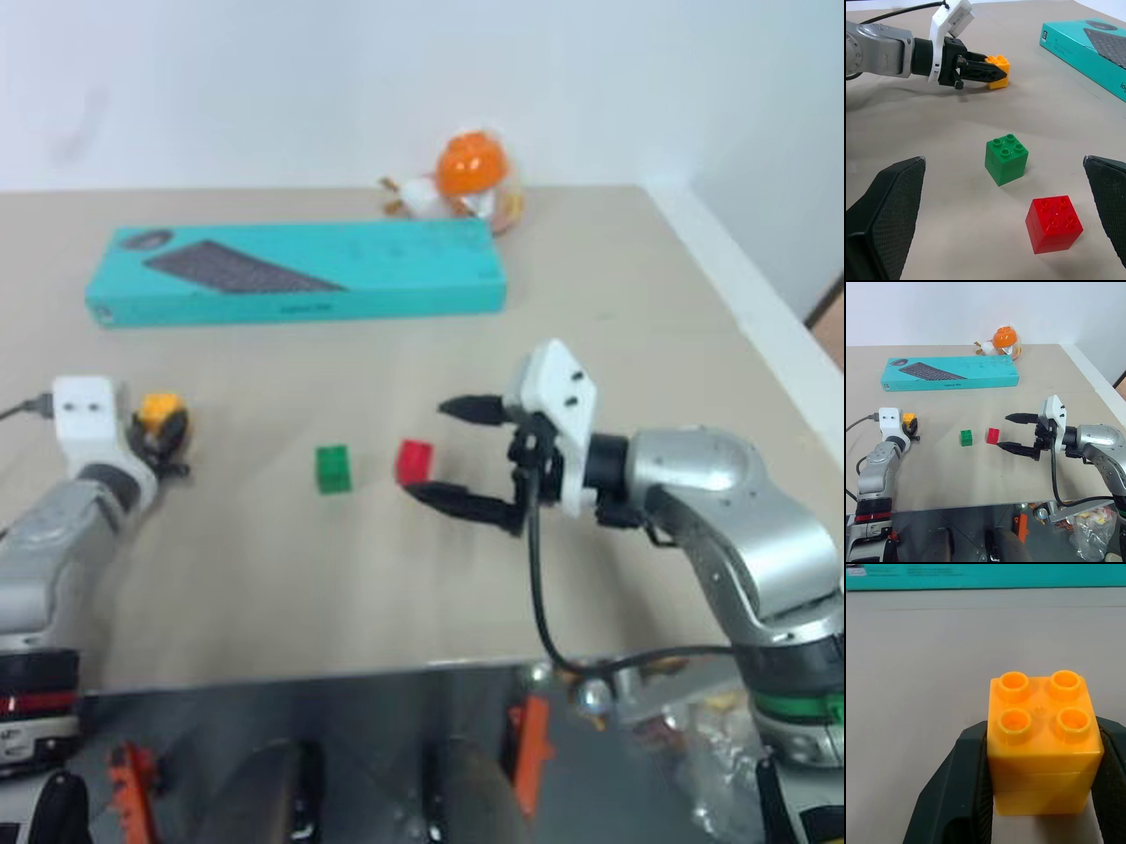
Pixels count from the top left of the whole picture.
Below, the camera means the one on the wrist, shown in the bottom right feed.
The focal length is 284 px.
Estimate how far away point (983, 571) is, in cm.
20.9
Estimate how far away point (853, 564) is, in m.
0.199
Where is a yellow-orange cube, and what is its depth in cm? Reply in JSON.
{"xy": [1042, 745], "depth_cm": 7.6}
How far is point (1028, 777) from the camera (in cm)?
8.3
